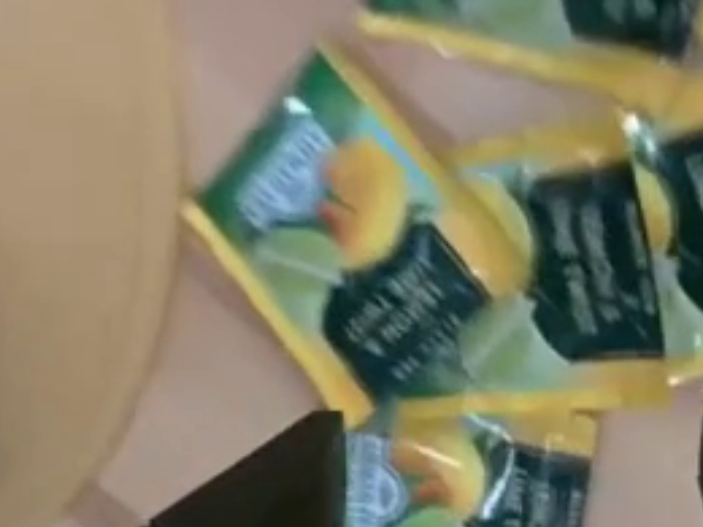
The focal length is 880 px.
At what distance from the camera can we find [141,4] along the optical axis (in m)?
0.239

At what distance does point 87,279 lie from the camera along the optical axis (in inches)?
10.47

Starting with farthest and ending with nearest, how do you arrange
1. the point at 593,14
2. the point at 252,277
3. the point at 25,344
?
the point at 25,344 → the point at 252,277 → the point at 593,14

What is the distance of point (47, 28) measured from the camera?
0.251 m

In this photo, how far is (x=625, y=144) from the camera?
0.652 feet

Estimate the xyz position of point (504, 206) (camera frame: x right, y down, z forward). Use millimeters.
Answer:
(37, -14, 210)

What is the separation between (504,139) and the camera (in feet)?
0.689

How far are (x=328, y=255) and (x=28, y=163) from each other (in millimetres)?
95

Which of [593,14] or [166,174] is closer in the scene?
[593,14]

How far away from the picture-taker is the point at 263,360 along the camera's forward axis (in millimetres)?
253

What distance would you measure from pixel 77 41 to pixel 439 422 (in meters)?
0.141

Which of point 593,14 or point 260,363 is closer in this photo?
point 593,14

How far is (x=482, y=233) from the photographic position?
0.698 ft

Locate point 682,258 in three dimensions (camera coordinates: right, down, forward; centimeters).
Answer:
(7.6, -0.1, 19.4)

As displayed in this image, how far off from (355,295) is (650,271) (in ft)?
0.251

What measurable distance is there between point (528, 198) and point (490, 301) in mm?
27

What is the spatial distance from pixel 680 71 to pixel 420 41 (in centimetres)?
6.1

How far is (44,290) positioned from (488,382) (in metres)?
0.138

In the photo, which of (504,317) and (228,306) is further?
(228,306)

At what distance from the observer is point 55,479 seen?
0.952ft

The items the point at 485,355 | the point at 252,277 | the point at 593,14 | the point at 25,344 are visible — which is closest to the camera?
the point at 593,14

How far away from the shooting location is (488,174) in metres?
0.211

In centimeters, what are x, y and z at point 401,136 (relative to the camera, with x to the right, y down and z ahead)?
(1.3, -3.1, 21.7)
